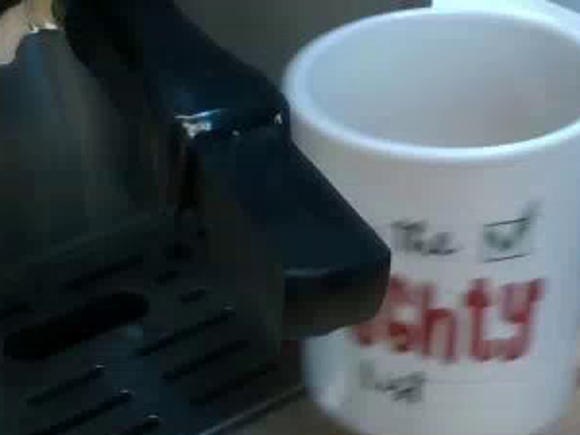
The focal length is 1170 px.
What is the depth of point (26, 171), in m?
0.405
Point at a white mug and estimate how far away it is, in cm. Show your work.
Pixel: (468, 132)
Edges: (525, 15), (554, 420)
Apparent span = √((554 - 525)² + (420 - 15)²) = 406 px
Physical span ≈ 10.8 cm
Depth = focal length × physical span / apparent span = 1170 × 10.8 / 406 = 31.1 cm
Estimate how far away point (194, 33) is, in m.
0.247
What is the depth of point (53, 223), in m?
0.425
